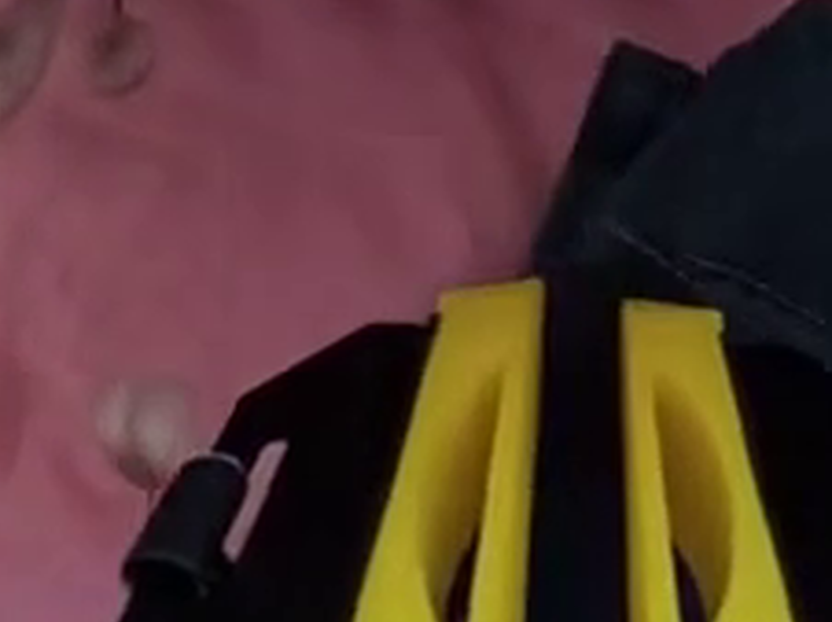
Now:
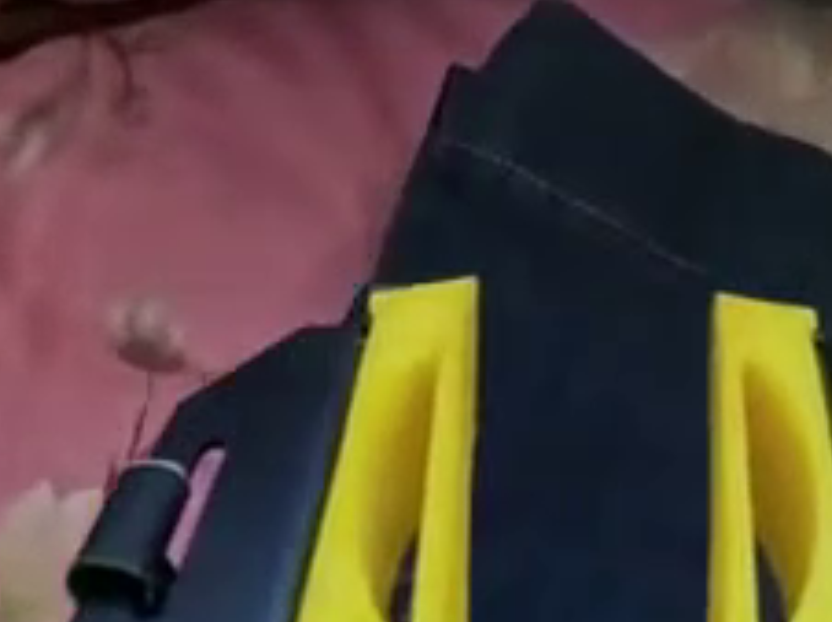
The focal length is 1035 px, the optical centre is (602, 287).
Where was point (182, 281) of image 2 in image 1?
[197, 357]
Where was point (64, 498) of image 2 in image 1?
out of view
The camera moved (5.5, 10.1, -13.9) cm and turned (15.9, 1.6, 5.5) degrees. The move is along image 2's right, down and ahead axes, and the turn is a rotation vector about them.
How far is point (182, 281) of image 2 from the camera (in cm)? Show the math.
Same point in image 1: (197, 357)
Lens distortion: too large to triangulate
Estimated depth ≈ 37.1 cm
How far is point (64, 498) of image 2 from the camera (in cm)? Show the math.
Same point in image 1: out of view, so can't triangulate
Estimated depth ≈ 32.7 cm
